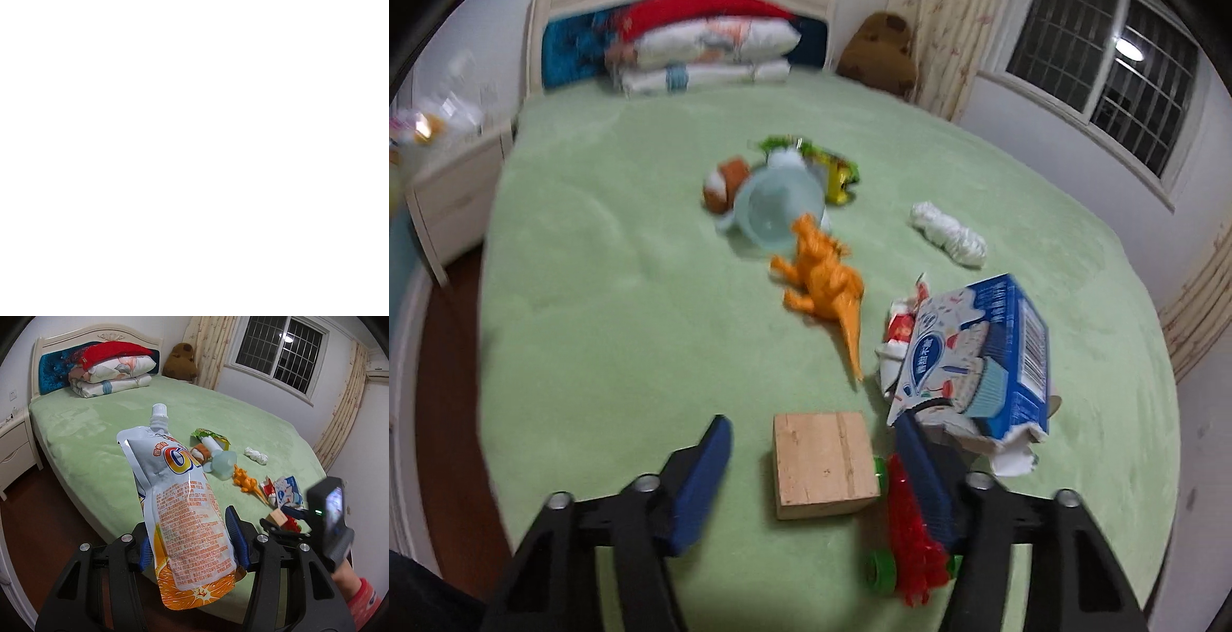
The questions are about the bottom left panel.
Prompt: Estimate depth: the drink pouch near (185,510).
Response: About 8cm.

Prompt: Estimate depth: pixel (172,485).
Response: About 9cm.

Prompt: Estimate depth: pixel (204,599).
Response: About 6cm.

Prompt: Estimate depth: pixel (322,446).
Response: About 165cm.

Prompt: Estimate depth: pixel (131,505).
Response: About 25cm.

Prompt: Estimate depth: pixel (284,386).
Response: About 169cm.

